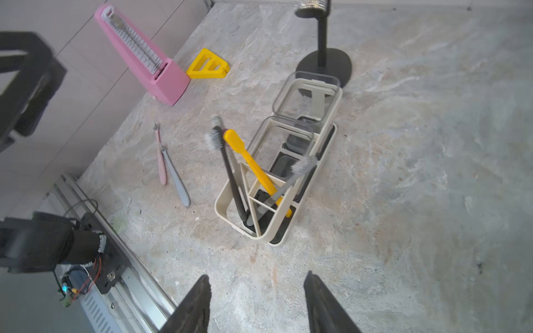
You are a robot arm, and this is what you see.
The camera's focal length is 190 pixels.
Operator: Figure out the distance from the fingertips to the long yellow plastic toothbrush at pixel [232, 138].
Robot: 0.126 m.
Operator: lateral offset of the grey toothbrush at pixel [180, 188] from the gripper fingers?
Robot: Left 0.174 m.
Operator: How far in front of the tool tip does the grey toothbrush at pixel [180, 188] sit along the tool axis, ignoring sideways offset?
Robot: 0.294 m.
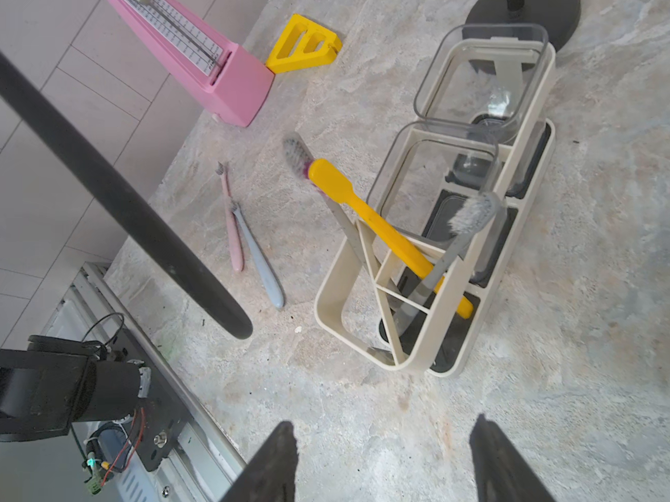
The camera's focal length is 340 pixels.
Operator: Figure out the distance from the fingertips to the grey toothbrush at pixel [268, 277].
Robot: 0.344 m.
Operator: lateral offset of the long yellow plastic toothbrush at pixel [326, 177] from the gripper fingers?
Robot: Left 0.031 m.
Operator: How far in front of the tool tip does the long yellow plastic toothbrush at pixel [326, 177] sit along the tool axis, ignoring sideways offset?
Robot: 0.105 m.
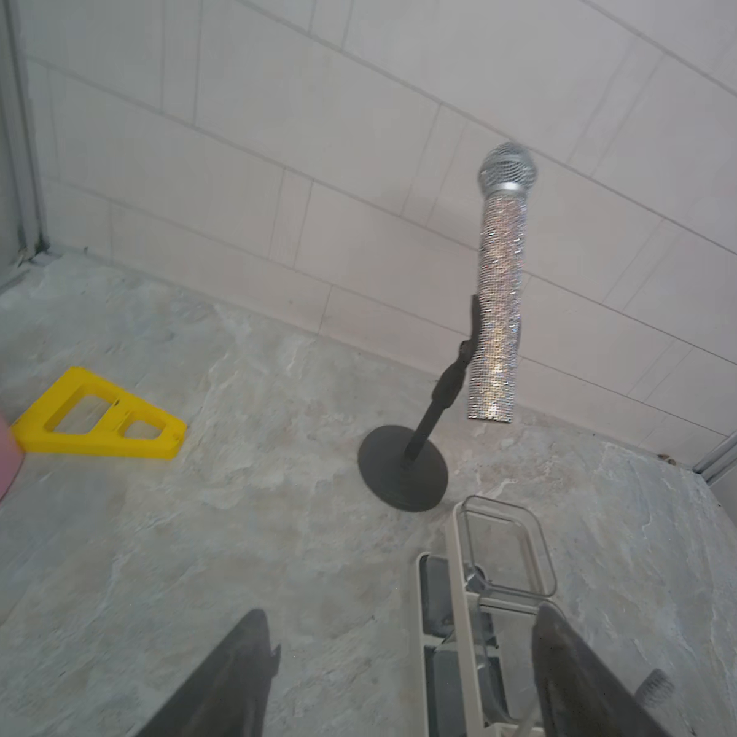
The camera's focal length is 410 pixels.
Operator: Figure out the distance from the fingertips to the glittery microphone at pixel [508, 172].
Robot: 0.345 m.
